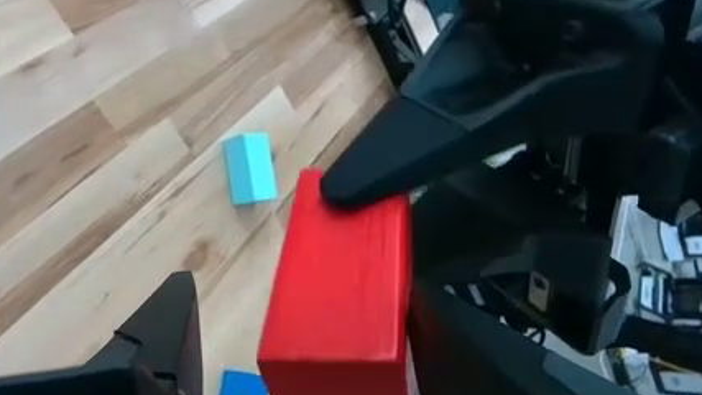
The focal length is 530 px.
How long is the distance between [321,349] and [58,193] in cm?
32.8

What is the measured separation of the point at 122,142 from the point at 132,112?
0.027m

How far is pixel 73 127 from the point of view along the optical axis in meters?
0.377

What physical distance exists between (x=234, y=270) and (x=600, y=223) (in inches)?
14.12

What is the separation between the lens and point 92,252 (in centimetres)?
37.5

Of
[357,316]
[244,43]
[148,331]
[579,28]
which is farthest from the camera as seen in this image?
[244,43]

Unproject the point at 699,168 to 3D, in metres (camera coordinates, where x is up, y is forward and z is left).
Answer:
(0.008, 0.159, -0.097)

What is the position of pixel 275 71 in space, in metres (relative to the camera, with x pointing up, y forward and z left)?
(0.132, 0.562, 0.081)

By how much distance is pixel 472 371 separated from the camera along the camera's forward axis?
7.6 centimetres

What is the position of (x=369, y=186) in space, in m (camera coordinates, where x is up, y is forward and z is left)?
(0.003, 0.133, -0.004)

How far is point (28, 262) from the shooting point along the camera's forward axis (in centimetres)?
33.8

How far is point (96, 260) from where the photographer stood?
37.6 centimetres

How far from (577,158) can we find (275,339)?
11.9cm

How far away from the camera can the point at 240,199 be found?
1.586 feet

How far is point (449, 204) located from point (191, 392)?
0.119 meters

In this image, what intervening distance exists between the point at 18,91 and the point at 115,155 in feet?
0.265

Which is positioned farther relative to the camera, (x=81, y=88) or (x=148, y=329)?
(x=81, y=88)

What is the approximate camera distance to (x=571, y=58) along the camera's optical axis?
5.40 inches

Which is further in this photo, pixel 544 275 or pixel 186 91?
pixel 186 91

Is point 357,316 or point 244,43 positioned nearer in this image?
point 357,316

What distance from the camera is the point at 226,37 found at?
511 mm

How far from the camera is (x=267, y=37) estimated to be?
1.835 feet

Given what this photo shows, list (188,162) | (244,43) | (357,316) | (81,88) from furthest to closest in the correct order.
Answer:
1. (244,43)
2. (188,162)
3. (81,88)
4. (357,316)
